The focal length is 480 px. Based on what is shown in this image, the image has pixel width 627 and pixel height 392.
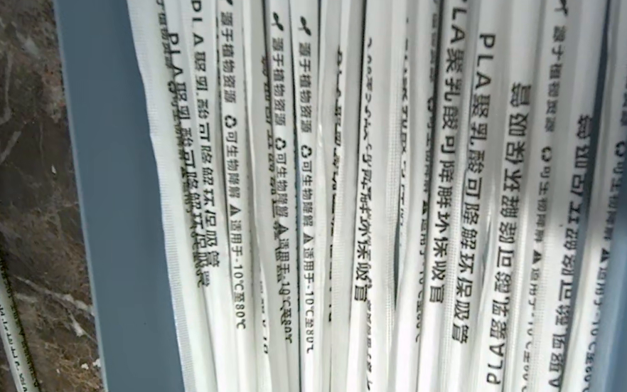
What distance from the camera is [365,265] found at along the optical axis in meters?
0.166

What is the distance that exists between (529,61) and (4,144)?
25.8 centimetres

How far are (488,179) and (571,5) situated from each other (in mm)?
51

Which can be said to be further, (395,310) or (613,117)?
(395,310)

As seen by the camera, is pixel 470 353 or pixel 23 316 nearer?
pixel 470 353

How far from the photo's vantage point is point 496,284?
14.5 centimetres

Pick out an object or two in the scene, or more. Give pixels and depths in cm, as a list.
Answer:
- straws (391, 153): 15.3 cm

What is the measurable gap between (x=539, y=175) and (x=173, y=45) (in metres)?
0.131

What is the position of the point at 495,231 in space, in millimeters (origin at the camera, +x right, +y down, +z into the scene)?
(57, 10, 142)

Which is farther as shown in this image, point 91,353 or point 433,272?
point 91,353

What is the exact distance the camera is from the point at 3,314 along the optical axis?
0.298m

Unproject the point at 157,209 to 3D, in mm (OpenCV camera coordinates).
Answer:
(-56, 5, 193)

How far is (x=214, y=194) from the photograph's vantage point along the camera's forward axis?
19.1cm

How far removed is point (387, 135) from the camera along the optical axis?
0.502 ft

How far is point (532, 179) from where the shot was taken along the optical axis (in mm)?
134

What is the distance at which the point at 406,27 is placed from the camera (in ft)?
0.466

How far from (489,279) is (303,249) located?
0.068 meters

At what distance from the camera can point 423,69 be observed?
142mm
